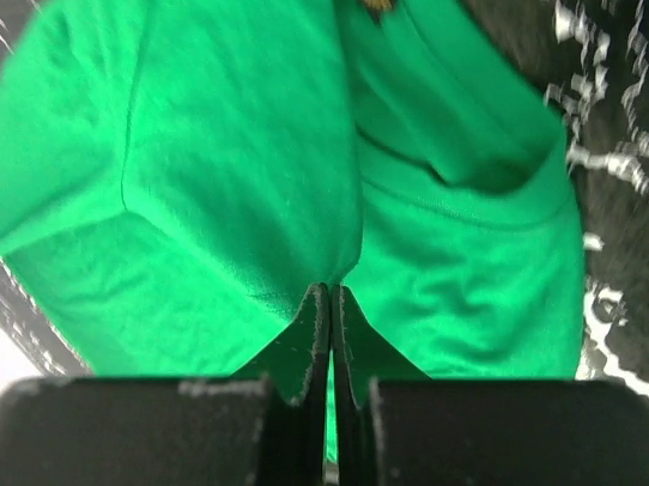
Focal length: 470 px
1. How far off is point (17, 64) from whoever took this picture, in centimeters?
31
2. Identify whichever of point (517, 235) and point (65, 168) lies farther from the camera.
point (65, 168)
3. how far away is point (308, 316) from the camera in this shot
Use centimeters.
11
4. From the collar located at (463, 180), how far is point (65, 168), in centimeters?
31
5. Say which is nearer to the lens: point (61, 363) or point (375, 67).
point (375, 67)
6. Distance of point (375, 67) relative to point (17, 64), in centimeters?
27
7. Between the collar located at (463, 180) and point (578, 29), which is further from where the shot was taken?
collar located at (463, 180)
